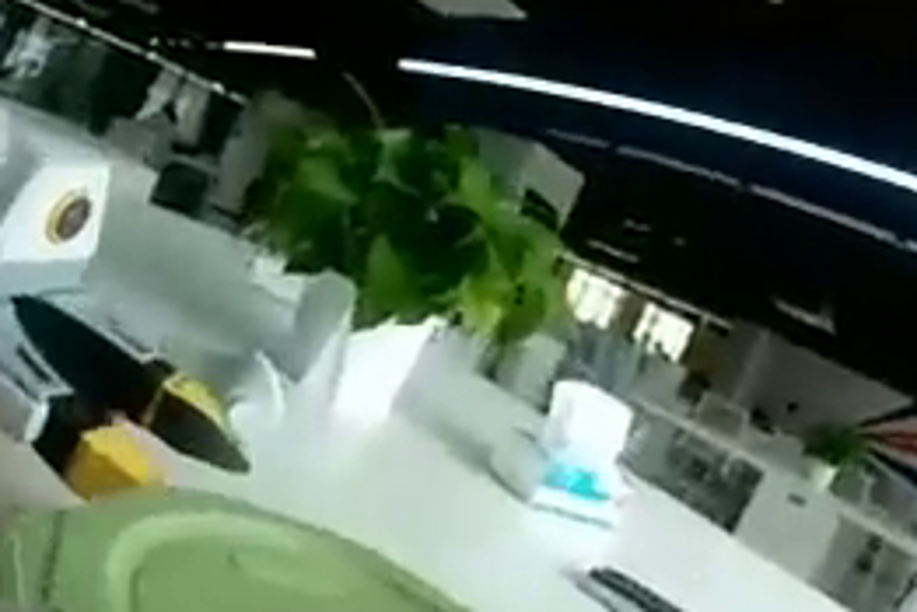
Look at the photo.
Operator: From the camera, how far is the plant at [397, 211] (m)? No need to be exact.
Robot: 0.69
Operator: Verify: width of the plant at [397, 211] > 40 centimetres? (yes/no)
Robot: no
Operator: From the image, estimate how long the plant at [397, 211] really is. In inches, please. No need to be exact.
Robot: 12
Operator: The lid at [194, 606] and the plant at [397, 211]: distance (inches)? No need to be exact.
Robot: 21
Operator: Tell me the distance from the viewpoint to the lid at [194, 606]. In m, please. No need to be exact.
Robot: 0.20
